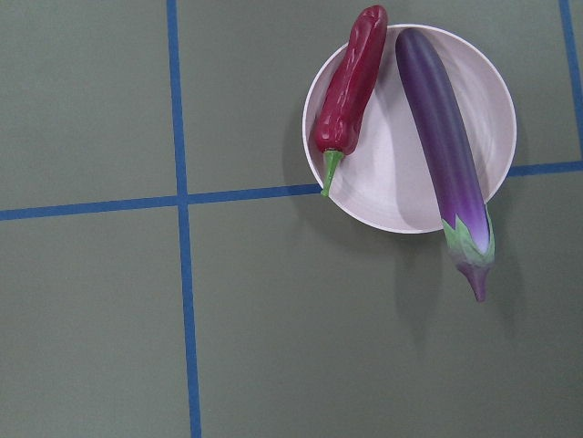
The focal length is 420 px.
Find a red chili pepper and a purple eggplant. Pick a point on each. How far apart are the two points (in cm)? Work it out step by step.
Red chili pepper: at (337, 131), depth ≈ 37.6 cm
Purple eggplant: at (430, 95), depth ≈ 37.9 cm
Difference across the image ≈ 9.0 cm
Depth difference = 37.9 − 37.6 = 0.3 cm
Distance = √(difference across the image² + depth difference²) = √(9.0² + 0.3²) = 9.0 cm
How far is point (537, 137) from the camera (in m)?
0.417
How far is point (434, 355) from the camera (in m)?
0.401
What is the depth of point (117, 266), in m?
0.414
